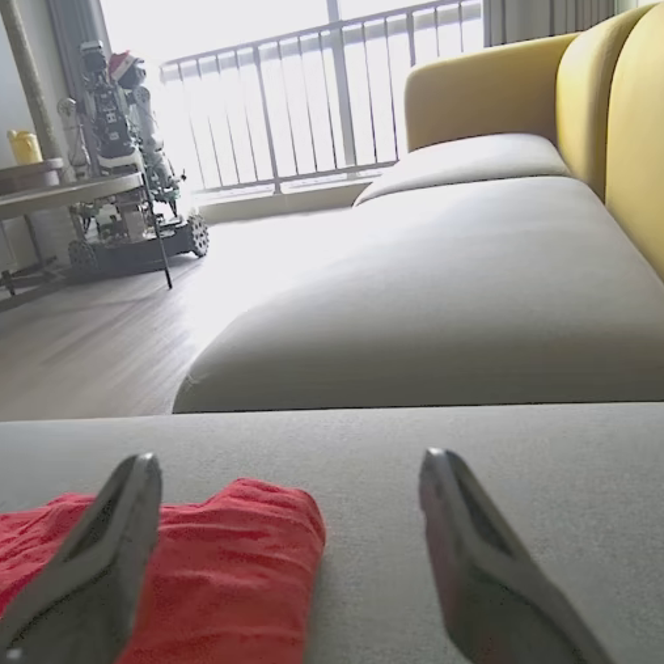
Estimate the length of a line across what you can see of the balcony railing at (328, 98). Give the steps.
Real size ≈ 78.6 cm
Edge pixels: (313, 27), (345, 175)
Apparent size = √((345 - 313)² + (175 - 27)²) = 151 px
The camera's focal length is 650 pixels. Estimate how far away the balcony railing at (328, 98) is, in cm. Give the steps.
Depth = focal length · real size / apparent size = 650 · 78.6 / 151 = 338.3 cm
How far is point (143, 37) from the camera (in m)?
3.682
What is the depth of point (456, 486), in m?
0.093
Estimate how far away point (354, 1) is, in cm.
331.8
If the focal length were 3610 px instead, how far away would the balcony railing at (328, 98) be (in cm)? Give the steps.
Depth = focal length · real size / apparent size = 3610 · 78.6 / 151 = 1879.1 cm
